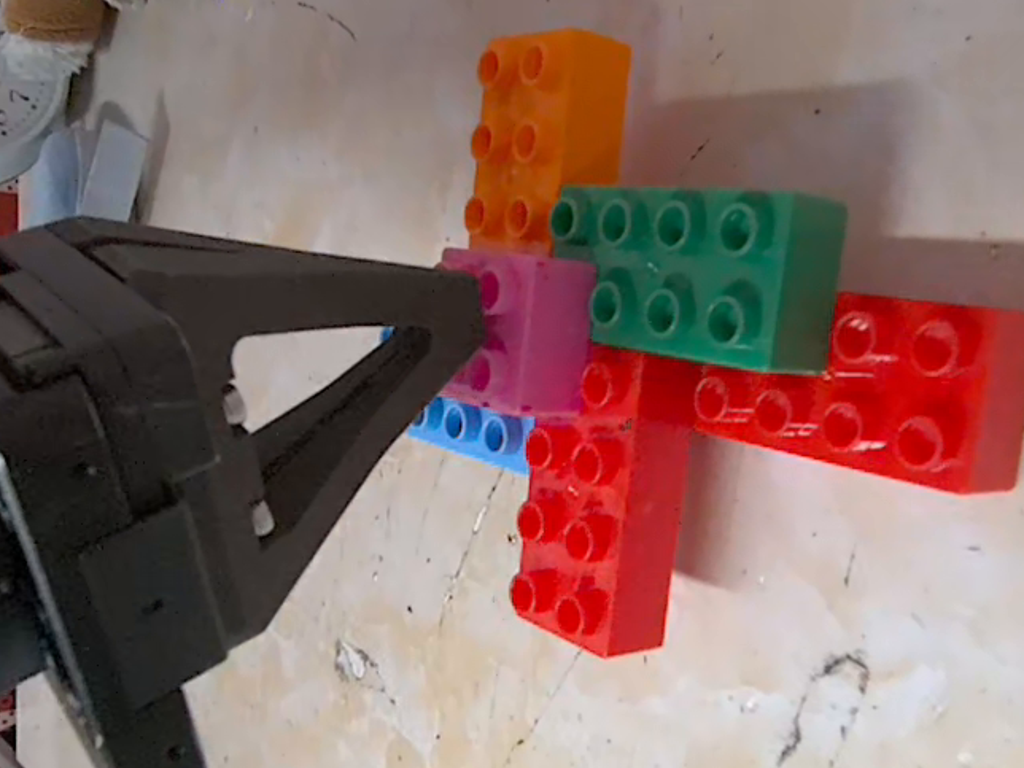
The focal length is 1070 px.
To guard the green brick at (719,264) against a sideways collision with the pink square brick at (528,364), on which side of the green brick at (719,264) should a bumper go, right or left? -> left
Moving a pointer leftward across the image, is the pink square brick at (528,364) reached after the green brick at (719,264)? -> yes
